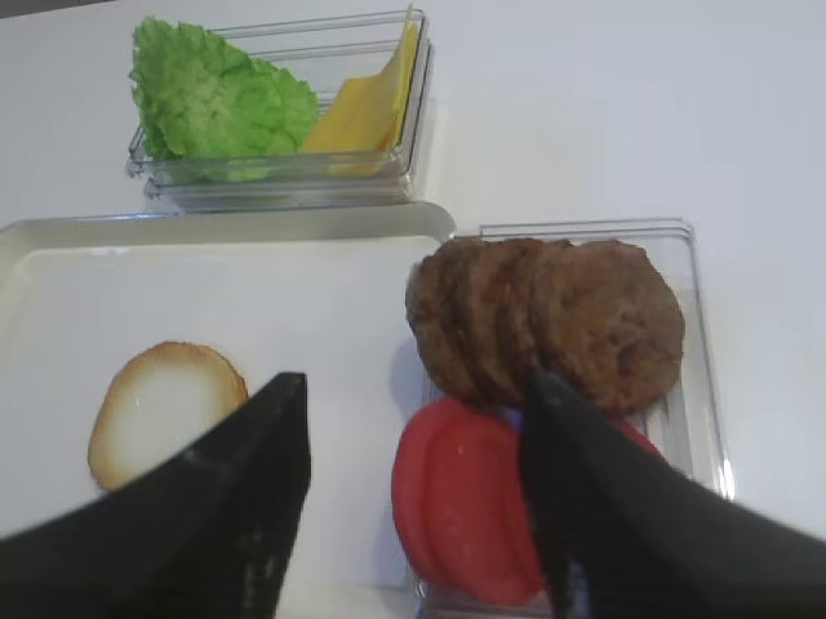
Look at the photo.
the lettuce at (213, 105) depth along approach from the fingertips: 37.5 cm.
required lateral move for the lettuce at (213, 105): Left.
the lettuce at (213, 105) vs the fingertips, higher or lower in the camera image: Higher.
